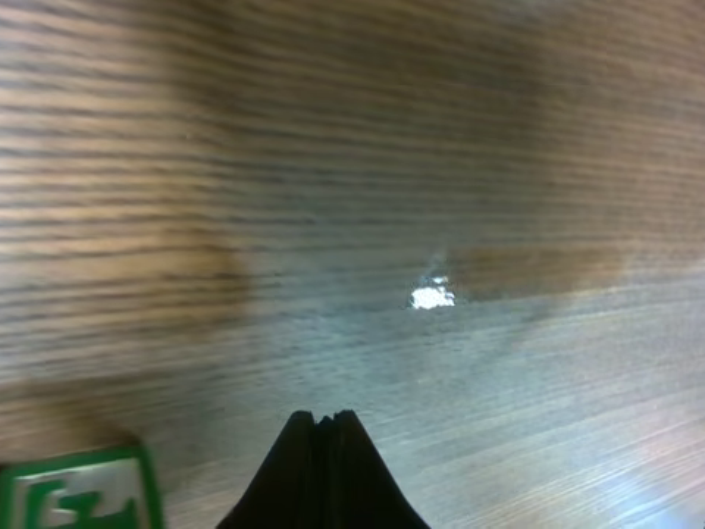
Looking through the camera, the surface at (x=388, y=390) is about 13.9 cm away.
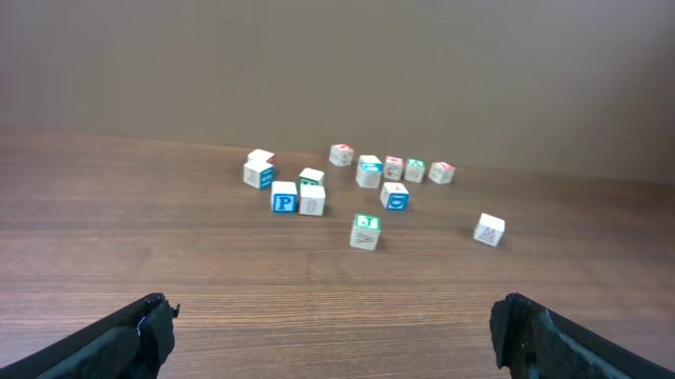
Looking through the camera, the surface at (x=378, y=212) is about 49.1 cm away.
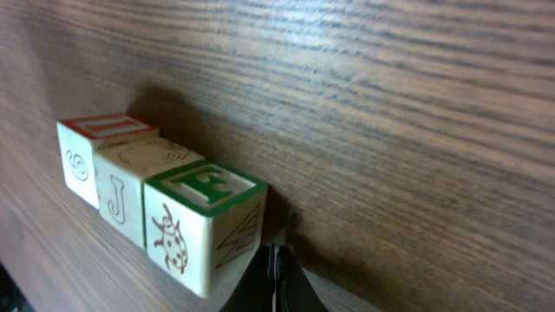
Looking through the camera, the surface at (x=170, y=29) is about 10.9 cm away.
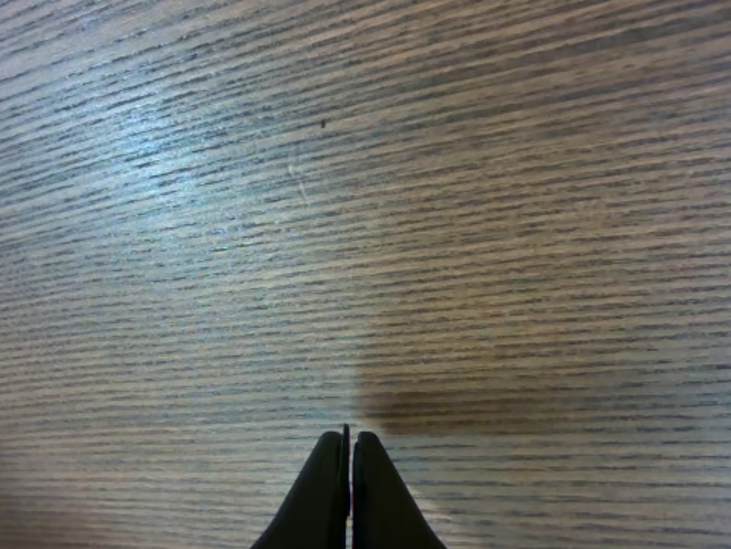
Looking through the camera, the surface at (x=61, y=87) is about 10.8 cm away.
